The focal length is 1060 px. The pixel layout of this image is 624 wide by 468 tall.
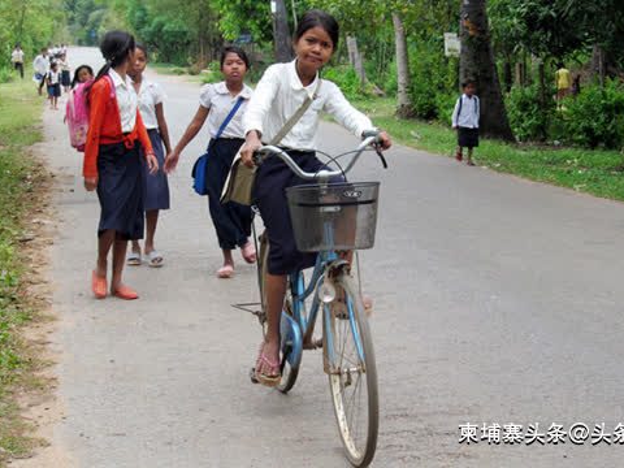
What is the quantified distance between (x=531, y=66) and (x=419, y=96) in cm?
357

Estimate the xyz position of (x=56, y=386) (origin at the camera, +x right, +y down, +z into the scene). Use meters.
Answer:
(-1.41, 0.84, 5.80)

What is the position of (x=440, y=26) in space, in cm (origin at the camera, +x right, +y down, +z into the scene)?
(321, -520, 2662)

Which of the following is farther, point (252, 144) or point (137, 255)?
point (137, 255)

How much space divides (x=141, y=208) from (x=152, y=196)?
1.22 meters

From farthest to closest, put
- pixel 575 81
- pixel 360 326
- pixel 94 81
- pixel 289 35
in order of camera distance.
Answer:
1. pixel 289 35
2. pixel 575 81
3. pixel 94 81
4. pixel 360 326

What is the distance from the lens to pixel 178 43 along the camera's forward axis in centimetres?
7573

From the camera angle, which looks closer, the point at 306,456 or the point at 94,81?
the point at 306,456

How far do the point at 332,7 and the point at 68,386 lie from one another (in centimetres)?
2024

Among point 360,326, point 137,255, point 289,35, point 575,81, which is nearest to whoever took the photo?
point 360,326

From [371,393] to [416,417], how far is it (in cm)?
106

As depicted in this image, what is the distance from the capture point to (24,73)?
56.3 meters

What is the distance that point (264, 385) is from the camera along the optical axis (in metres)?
5.41

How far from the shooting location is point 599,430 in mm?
4984

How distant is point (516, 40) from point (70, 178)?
7430mm

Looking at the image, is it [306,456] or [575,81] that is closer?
[306,456]

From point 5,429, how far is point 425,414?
2.05 m

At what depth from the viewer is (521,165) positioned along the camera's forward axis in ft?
55.7

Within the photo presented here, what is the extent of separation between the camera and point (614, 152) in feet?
65.5

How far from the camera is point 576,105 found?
21.6 metres

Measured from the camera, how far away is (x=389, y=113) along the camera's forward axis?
103ft

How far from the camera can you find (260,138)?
193 inches

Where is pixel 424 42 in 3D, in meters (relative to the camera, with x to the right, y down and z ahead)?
(3.23, -5.52, 30.56)
